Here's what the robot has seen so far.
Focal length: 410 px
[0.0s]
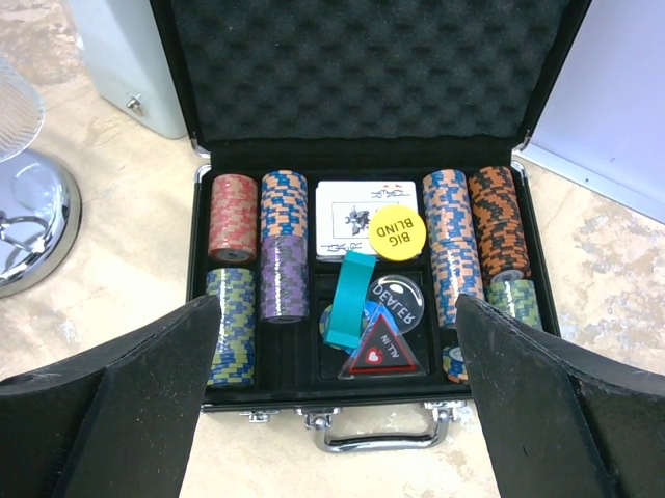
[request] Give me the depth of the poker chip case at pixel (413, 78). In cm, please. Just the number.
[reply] 32.9
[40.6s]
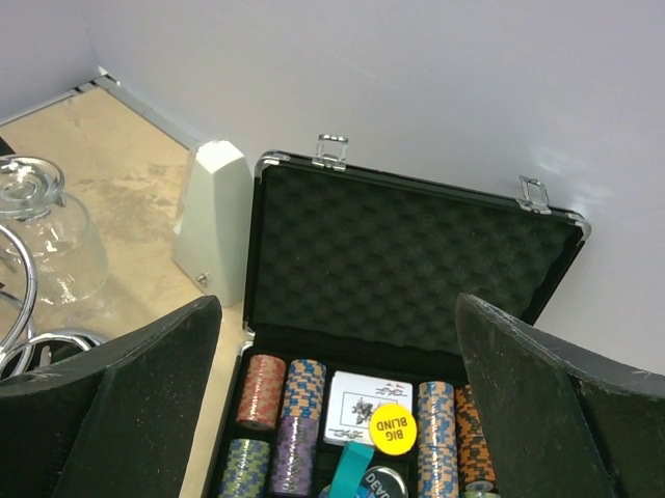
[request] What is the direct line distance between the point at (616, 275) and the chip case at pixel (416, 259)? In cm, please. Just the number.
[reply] 19.2
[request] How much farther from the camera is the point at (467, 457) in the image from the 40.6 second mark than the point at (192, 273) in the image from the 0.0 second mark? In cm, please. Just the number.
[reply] 7.8
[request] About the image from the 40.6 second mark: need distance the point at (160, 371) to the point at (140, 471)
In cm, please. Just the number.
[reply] 2.2
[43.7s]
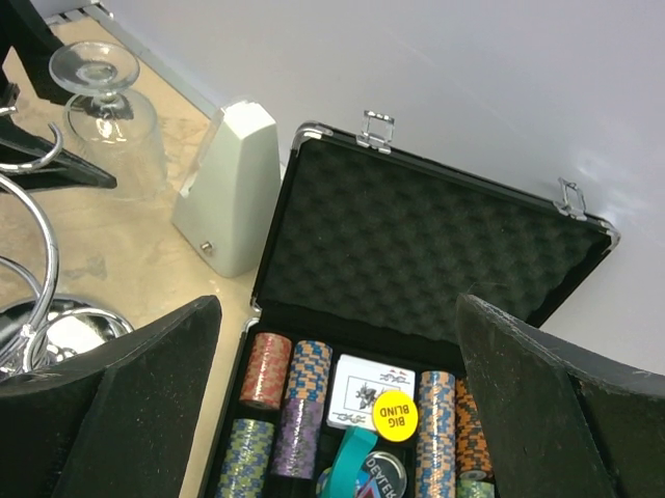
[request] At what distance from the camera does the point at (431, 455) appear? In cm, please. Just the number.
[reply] 40.2
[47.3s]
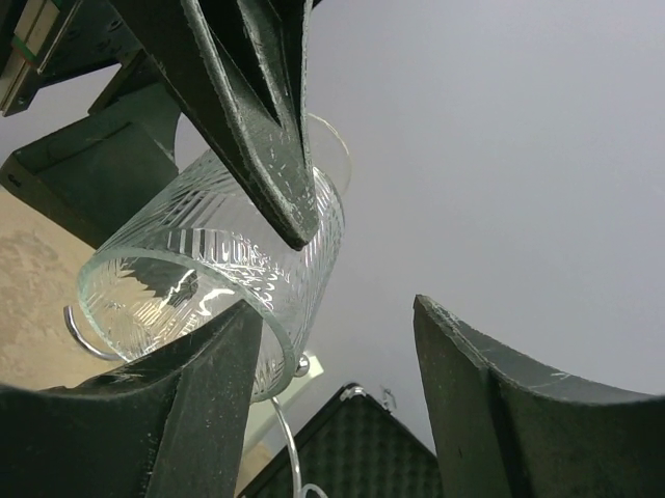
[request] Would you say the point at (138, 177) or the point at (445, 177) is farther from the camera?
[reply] point at (445, 177)
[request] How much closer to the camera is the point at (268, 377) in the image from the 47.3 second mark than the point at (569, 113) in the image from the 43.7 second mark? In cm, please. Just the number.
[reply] 21.5
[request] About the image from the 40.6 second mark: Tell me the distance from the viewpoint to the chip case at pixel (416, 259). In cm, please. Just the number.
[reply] 39.8
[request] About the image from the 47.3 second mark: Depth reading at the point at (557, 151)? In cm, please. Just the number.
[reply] 57.3
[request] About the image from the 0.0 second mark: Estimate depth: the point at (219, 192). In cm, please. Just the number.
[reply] 34.5
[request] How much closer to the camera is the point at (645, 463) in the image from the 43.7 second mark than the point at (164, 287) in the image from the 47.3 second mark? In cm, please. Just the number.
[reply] 7.9
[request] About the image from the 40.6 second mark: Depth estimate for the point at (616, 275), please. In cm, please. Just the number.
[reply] 38.7
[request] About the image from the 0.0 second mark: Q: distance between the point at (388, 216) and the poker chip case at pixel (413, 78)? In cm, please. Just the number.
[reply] 11.4
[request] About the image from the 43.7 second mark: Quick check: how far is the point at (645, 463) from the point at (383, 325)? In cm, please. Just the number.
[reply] 39.6
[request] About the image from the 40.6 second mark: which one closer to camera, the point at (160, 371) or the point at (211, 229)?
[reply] point at (160, 371)
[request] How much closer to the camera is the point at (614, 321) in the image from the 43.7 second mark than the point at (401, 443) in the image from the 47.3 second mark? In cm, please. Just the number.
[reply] 9.7
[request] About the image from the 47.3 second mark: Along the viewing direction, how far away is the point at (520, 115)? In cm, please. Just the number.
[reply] 58.1
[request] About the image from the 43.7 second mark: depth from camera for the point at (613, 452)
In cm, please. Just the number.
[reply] 6.4
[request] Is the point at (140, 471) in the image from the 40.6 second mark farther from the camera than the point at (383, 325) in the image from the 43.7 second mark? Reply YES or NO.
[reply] NO
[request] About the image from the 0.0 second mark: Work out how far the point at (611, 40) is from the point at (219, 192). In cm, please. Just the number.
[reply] 34.2
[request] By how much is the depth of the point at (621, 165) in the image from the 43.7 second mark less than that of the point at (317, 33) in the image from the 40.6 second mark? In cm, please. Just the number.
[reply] 8.5
